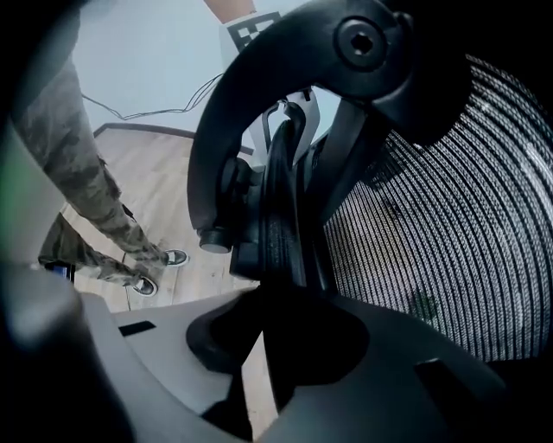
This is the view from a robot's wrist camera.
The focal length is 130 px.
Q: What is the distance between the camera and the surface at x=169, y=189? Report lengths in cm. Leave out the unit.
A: 92.7
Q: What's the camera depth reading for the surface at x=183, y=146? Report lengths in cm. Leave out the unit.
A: 122.9
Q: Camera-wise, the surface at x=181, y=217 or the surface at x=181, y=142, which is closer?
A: surface at x=181, y=217
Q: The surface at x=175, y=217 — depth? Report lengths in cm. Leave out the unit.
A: 84.8
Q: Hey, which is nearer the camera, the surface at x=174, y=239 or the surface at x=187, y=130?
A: surface at x=174, y=239
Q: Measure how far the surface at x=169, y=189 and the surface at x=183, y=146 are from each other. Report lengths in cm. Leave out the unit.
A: 69.9
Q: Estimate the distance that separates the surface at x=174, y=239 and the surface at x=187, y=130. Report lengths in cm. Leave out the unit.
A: 140.4
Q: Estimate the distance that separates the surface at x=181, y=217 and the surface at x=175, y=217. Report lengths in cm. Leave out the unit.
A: 4.0
